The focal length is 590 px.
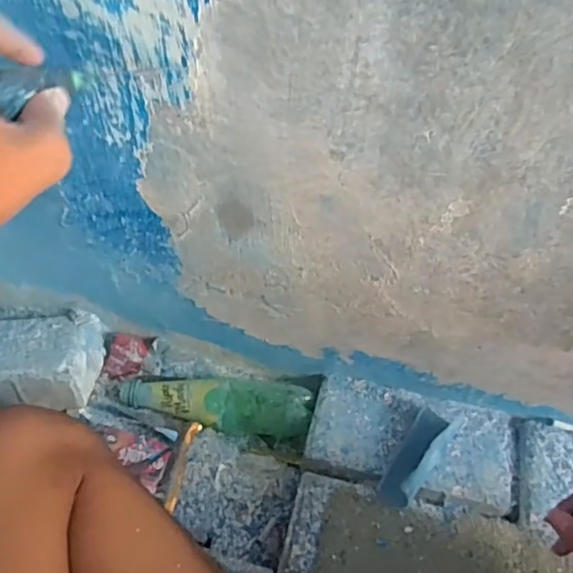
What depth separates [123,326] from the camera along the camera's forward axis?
0.729m

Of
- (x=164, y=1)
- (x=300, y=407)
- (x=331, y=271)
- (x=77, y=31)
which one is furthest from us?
(x=300, y=407)

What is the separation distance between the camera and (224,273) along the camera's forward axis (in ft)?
1.885

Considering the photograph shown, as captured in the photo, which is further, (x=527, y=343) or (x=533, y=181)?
(x=527, y=343)

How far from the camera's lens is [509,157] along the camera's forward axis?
14.91 inches

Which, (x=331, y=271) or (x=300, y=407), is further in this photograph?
(x=300, y=407)

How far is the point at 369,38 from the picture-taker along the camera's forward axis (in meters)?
0.340

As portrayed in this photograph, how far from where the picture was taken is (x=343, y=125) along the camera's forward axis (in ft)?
1.291

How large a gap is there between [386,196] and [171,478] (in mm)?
395

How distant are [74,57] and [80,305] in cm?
37.3

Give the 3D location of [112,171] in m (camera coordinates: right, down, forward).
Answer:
(-0.146, -0.096, 0.497)

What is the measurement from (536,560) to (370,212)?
368 mm

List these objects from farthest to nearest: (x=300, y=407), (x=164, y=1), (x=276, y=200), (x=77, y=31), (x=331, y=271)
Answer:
(x=300, y=407), (x=331, y=271), (x=276, y=200), (x=77, y=31), (x=164, y=1)

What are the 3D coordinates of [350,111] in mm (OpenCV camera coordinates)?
(41, -113, 384)

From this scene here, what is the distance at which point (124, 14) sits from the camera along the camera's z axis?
371 mm

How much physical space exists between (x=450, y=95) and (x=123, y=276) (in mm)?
407

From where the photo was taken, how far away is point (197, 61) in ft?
1.258

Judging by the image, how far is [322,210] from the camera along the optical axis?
0.462m

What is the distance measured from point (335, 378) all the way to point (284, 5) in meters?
0.436

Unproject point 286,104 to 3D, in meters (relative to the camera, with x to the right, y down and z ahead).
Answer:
(0.000, -0.121, 0.393)

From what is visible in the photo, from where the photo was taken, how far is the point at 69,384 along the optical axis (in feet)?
2.151

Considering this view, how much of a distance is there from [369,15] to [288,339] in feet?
1.265

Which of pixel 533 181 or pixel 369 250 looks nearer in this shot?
pixel 533 181
